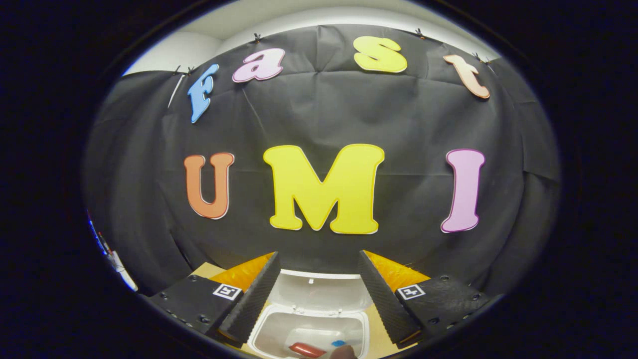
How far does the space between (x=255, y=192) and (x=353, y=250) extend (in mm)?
379

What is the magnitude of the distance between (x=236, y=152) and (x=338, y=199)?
38.8 centimetres

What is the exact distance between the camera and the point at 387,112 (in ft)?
1.30

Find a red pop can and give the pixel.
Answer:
(305, 349)

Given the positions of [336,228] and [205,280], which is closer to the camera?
[205,280]

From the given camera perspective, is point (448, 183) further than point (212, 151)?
No

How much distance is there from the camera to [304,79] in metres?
0.43

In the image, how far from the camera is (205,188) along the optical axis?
0.53m

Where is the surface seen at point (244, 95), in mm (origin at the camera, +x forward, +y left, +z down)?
(452, 283, -377)

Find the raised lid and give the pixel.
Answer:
(319, 294)

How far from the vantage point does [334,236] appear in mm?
471

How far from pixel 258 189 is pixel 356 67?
1.891 ft

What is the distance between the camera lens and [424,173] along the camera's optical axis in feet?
1.28

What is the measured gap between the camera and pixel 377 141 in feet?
1.36

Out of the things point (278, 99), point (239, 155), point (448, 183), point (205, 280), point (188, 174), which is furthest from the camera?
point (188, 174)

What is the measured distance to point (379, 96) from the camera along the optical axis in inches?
15.42

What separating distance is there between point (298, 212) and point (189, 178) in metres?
0.55

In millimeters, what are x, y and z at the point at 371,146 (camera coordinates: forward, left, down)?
(418, -141, -122)

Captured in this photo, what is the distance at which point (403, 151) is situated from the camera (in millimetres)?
400
